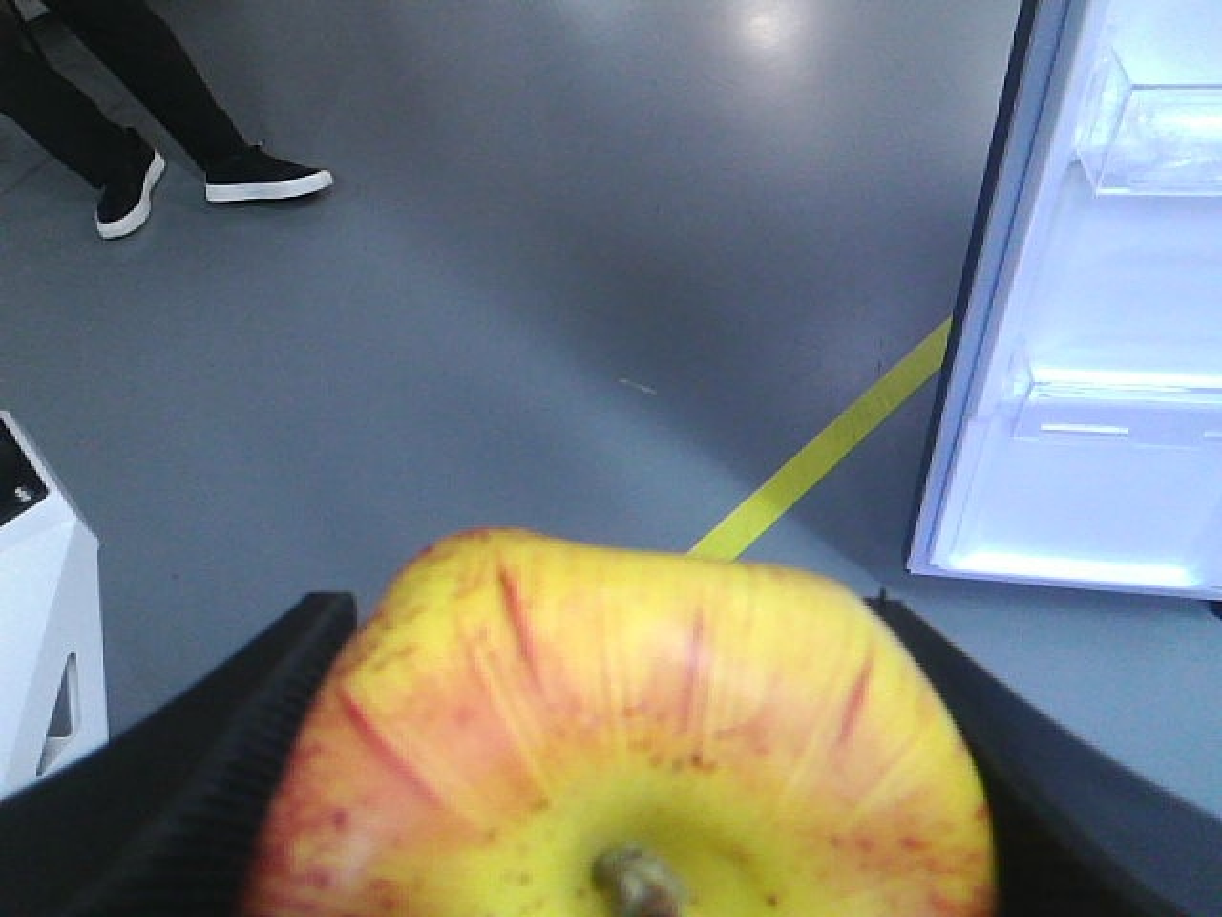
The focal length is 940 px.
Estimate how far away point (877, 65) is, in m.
2.098
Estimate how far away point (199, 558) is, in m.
1.415
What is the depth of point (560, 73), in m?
2.246
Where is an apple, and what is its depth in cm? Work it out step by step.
Position in the image: (562, 726)
Endpoints: (304, 723), (951, 723)
Apparent span = 951 − 304 = 647 px
Real span ≈ 5.8 cm
Depth = focal length × real span / apparent span = 940 × 5.8 / 647 = 8.4 cm
